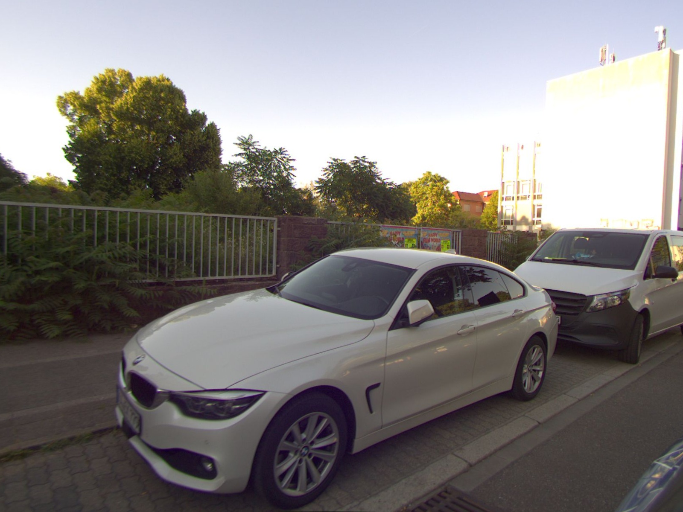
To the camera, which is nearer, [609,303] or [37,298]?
[37,298]

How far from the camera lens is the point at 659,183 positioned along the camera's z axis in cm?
4567

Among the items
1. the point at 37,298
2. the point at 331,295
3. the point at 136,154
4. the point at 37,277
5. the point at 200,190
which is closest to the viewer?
the point at 331,295

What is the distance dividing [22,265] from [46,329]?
932 millimetres

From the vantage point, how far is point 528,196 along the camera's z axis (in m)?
64.4

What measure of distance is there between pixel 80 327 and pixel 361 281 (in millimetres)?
3776

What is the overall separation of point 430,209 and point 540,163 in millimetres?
17640

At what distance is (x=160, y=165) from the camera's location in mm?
44722

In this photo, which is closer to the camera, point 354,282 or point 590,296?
point 354,282

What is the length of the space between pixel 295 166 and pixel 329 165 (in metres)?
2.15

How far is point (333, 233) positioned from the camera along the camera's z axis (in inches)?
338

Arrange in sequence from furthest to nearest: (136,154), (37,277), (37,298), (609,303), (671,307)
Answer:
(136,154), (671,307), (609,303), (37,298), (37,277)

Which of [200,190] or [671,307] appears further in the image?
[200,190]

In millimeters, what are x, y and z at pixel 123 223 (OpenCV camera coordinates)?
(-3251, -465, 6205)

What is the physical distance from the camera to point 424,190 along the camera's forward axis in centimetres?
7370

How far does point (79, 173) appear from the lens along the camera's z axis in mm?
43210

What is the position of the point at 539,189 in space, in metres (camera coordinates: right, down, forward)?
(29.01, -9.42, 63.25)

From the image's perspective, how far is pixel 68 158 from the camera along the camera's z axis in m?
45.0

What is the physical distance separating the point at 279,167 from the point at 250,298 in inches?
827

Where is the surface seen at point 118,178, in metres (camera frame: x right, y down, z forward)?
(-26.12, -8.74, 48.68)

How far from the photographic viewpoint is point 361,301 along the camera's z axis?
15.3 feet

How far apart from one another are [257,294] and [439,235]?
8751mm

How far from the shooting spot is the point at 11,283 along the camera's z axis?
4892 millimetres
